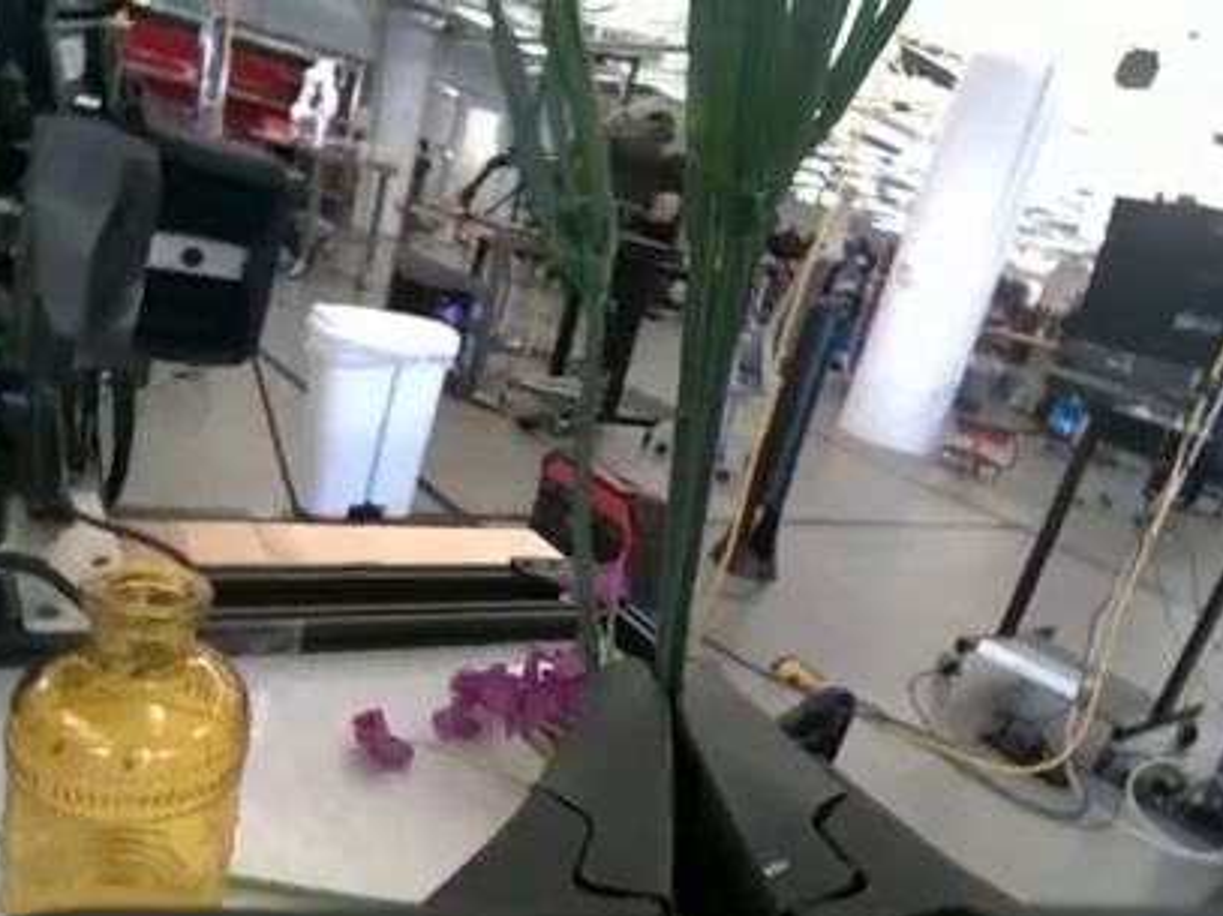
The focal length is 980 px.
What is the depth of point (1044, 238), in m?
4.62
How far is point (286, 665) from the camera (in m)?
0.49
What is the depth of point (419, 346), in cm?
290.4
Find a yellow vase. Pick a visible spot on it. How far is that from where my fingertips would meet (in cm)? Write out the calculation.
Where the fingertips would meet: at (664, 712), depth ≈ 10.9 cm
Yellow vase: at (127, 731), depth ≈ 25.7 cm
Ahead = object depth − fingertip depth = 25.7 − 10.9 = 14.8 cm
Right of the fingertips ≈ -12.8 cm
Down from the fingertips ≈ 3.1 cm
Straight-line distance = √(ahead² + right² + down²) = √(14.8² + (-12.8)² + 3.1²) = 19.8 cm
